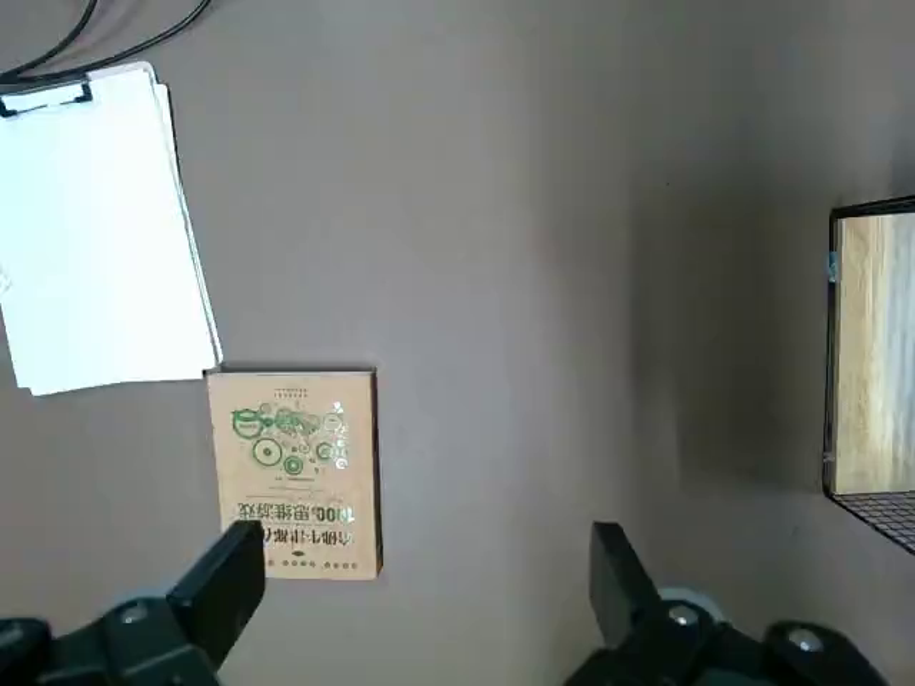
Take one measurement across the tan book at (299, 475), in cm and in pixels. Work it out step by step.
Physical size ≈ 17.6 cm
Edges: (217, 479), (376, 473)
Size in pixels = sqrt((376 - 217)^2 + (479 - 473)^2) = 159 px
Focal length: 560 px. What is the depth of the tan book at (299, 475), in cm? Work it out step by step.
Distance from the camera = focal length * physical size / size in pixels = 560 * 17.6 / 159 = 62.0 cm
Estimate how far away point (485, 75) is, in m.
0.535
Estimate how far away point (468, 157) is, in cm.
54.8
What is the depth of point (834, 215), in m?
0.540
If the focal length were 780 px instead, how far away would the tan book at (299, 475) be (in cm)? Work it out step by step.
Distance from the camera = focal length * physical size / size in pixels = 780 * 17.6 / 159 = 86.3 cm
